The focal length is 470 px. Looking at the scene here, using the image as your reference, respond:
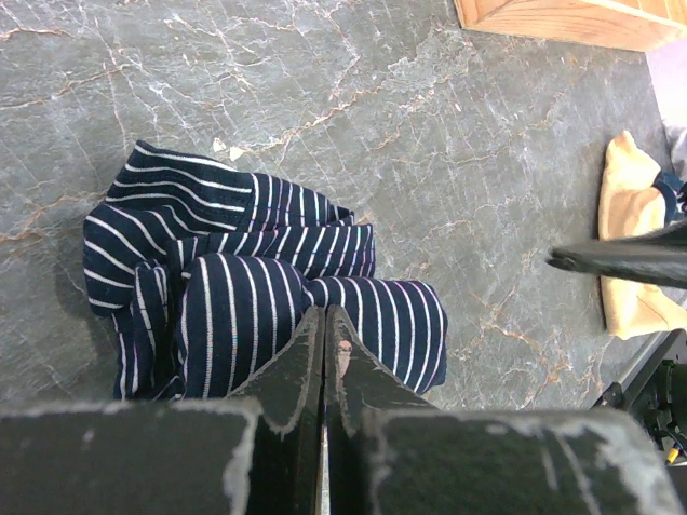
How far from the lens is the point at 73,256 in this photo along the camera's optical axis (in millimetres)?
134

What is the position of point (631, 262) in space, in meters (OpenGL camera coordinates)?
(0.065, -0.001, -0.106)

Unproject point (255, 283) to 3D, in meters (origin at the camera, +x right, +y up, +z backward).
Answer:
(-0.026, -0.008, -0.137)

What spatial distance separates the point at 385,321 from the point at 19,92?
0.433 ft

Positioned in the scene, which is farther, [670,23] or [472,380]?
[670,23]

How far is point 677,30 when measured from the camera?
1.665 feet

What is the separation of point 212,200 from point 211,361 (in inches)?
2.06

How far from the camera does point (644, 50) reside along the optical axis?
0.573 m

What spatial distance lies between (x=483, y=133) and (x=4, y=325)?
0.271 meters

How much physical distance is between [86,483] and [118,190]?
12.5 cm

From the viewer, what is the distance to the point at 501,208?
0.300 metres

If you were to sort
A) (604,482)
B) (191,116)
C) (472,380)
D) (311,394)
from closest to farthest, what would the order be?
1. (604,482)
2. (311,394)
3. (191,116)
4. (472,380)

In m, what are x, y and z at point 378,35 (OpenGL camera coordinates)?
(0.018, 0.116, -0.244)

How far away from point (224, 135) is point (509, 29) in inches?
9.98

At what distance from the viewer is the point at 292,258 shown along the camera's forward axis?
162mm

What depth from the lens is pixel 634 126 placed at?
0.512m

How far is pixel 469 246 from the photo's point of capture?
26.9 centimetres

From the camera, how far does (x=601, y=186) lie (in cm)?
42.0

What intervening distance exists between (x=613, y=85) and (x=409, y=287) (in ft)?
1.452

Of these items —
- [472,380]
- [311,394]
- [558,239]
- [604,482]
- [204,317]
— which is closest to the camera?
[604,482]

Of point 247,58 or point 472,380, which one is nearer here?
point 247,58

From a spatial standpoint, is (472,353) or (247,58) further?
(472,353)

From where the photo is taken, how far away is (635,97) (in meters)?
0.534
